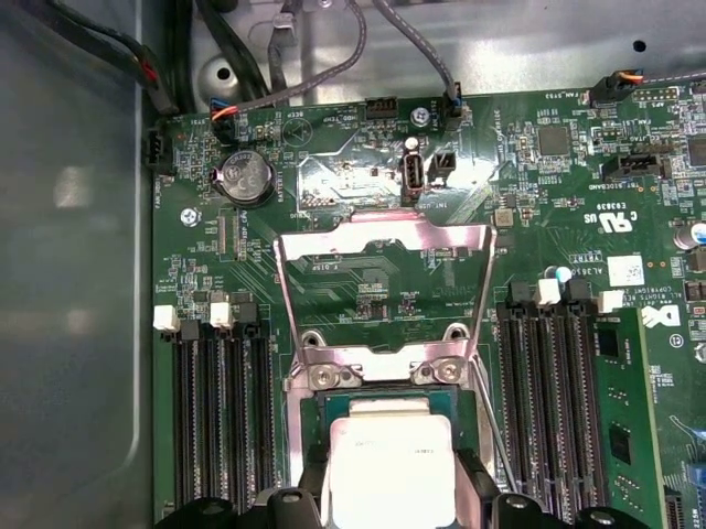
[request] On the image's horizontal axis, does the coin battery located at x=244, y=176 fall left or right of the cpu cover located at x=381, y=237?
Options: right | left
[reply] left
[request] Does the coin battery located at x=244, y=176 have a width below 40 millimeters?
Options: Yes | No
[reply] Yes
